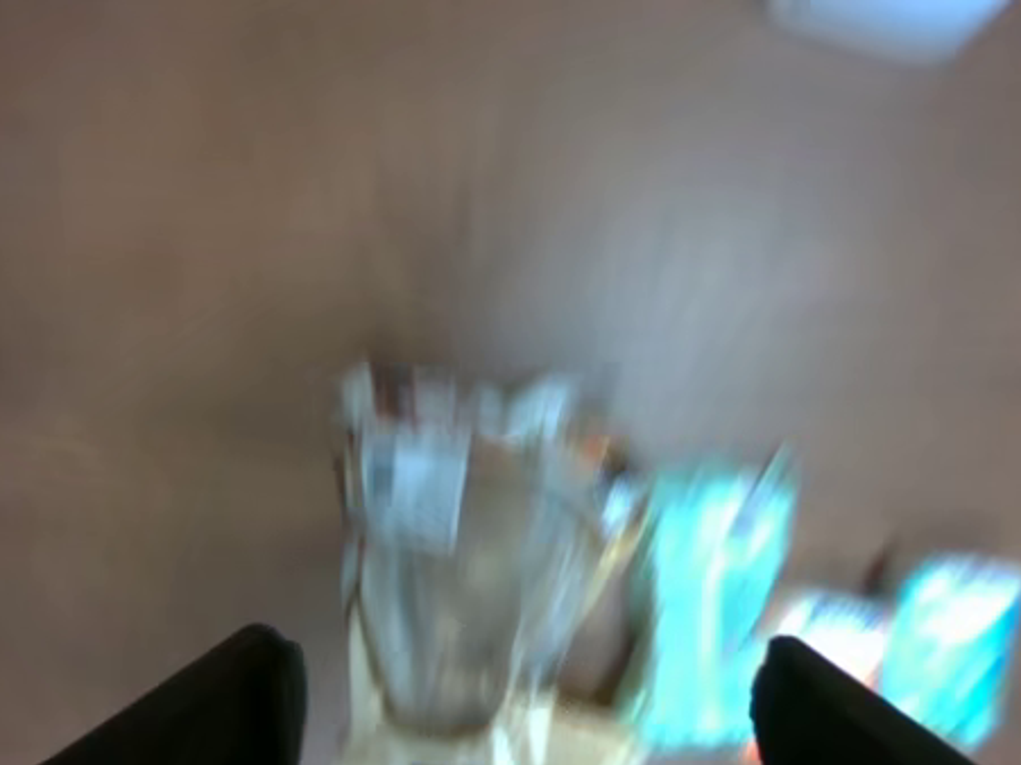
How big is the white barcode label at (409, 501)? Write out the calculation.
True size ≈ 4.9 cm
Edge pixels: (404, 544), (418, 429)
Size in the image = √((418 - 404)² + (544 - 429)²) = 116 px
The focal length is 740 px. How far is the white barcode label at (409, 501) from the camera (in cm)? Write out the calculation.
Depth = focal length · true size / size in the image = 740 · 4.9 / 116 = 31.3 cm
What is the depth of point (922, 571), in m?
0.34
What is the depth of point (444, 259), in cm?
34.0
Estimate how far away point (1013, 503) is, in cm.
35.0
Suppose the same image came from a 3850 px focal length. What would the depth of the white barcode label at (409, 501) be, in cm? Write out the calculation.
Depth = focal length · true size / size in the image = 3850 · 4.9 / 116 = 162.6 cm
